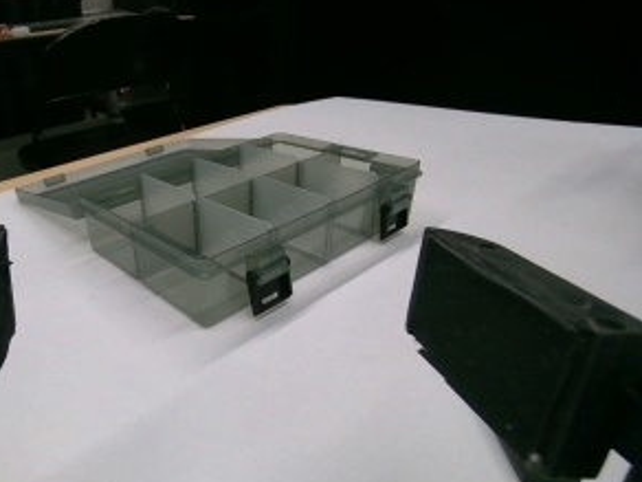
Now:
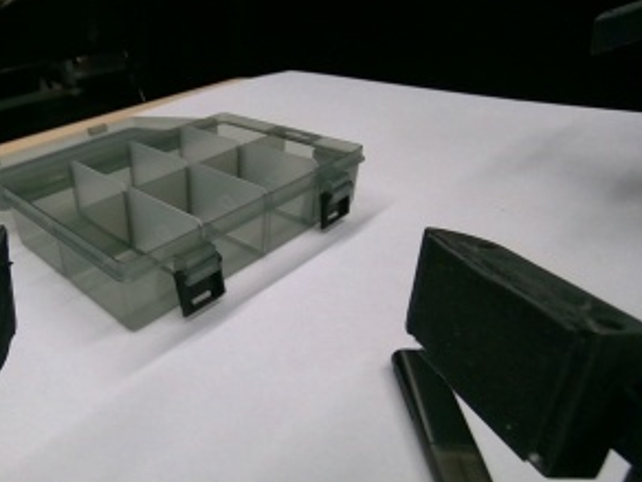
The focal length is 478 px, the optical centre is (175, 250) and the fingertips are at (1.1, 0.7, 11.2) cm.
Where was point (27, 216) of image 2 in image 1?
[104, 223]
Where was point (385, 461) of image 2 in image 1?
[461, 448]
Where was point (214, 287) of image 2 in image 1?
[281, 289]
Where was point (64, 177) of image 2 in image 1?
[130, 190]
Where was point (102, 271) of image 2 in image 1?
[181, 270]
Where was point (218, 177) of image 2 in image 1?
[282, 188]
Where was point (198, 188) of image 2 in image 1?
[261, 199]
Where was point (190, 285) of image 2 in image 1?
[261, 284]
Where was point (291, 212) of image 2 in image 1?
[349, 224]
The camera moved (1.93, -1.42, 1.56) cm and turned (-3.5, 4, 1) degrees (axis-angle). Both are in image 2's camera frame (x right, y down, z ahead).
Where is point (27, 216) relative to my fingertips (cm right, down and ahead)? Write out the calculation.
Match in image 1: (104, 223)
Lens distortion: small
Corrected for the turn = (104, 223) rotated by (3.5, -4, -1) degrees = (68, 195)
Shift in x = 68 - 27 = 41 px
Pixels from centre = 68 - 175 = -107 px
Depth = (focal length * move right - pixels from centre * move ahead) / shift = (478 * 1.93 - (-107) * 1.56) / 41 = (922.54 - (-166.92)) / 41 = 1089.46 / 41 = 26.6 cm
Right of the camera = (x - centre x) * depth / focal length = (27 - 175) * 26.6 / 478 = -8.2 cm
Down from the camera = (y - centre y) * depth / focal length = (216 - 250) * 26.6 / 478 = -1.9 cm
Offset = (right, down, depth) - fingertips = (-8.2, -1.9, 26.6) - (1.1, 0.7, 11.2) = (-9.3, -2.6, 15.4) cm
Between the fingers? no
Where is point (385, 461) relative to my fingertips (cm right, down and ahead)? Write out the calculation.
Match in image 1: (461, 448)
Lens distortion: small
Corrected for the turn = (461, 448) rotated by (3.5, -4, -1) degrees = (415, 404)
Shift in y = 404 - 461 = -57 px
Pixels from centre = 404 - 250 = 154 px
Depth = (focal length * move down - pixels from centre * move ahead) / shift = (478 * (-1.42) - 154 * 1.56) / (-57) = (-678.76 - 240.24) / (-57) = -919 / (-57) = 16.1 cm
Right of the camera = (x - centre x) * depth / focal length = (385 - 175) * 16.1 / 478 = 7.1 cm
Down from the camera = (y - centre y) * depth / focal length = (461 - 250) * 16.1 / 478 = 7.1 cm
Offset = (right, down, depth) - fingertips = (7.1, 7.1, 16.1) - (1.1, 0.7, 11.2) = (6.0, 6.4, 4.9) cm
Between the fingers? no
